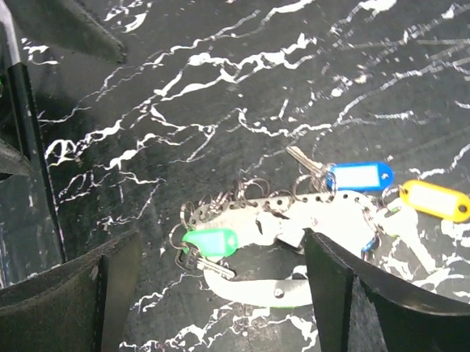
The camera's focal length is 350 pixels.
Which would a vertical shutter slit moving right-to-left across the frame expose first, the green tag at pixel (214, 240) or the small blue-headed key at pixel (364, 176)?
[A] the green tag [B] the small blue-headed key
B
Moving the small blue-headed key at pixel (364, 176) only sideways to close the gap with the green tag at pixel (214, 240), does it go right or left?
[A] right [B] left
B
